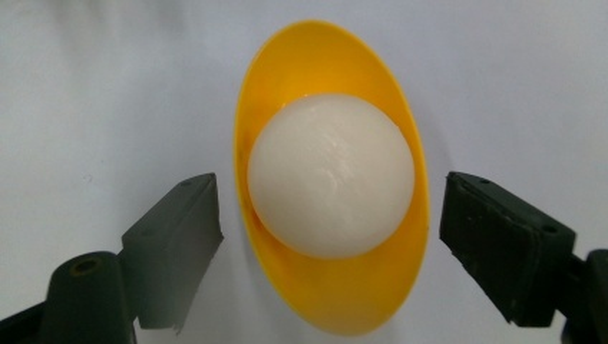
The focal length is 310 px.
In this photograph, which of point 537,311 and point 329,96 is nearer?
point 537,311

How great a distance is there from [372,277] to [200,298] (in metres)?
0.10

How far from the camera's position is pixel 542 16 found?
18.9 cm

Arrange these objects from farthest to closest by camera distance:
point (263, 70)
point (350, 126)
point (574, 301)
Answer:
1. point (263, 70)
2. point (350, 126)
3. point (574, 301)

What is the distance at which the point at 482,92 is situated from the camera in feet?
0.60

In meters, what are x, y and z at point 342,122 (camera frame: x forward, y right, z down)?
(0.111, 0.014, -0.017)

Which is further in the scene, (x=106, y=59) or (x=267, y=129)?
(x=106, y=59)

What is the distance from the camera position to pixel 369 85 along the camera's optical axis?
0.14m

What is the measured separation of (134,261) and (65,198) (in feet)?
0.50

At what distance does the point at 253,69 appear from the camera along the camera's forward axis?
0.13m

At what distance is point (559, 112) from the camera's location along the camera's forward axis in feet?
0.59

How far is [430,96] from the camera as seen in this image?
18.4cm

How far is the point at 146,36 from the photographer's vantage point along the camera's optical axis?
0.630ft

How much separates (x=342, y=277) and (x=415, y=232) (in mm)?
35

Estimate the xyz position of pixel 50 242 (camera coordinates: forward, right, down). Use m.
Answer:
(0.173, -0.142, 0.040)

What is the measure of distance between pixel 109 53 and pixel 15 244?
0.400 ft

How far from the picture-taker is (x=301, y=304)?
0.393 ft

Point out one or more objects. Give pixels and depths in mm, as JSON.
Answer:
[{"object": "cup", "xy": [323, 65], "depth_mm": 142}, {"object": "egg", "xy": [330, 185], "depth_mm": 106}]
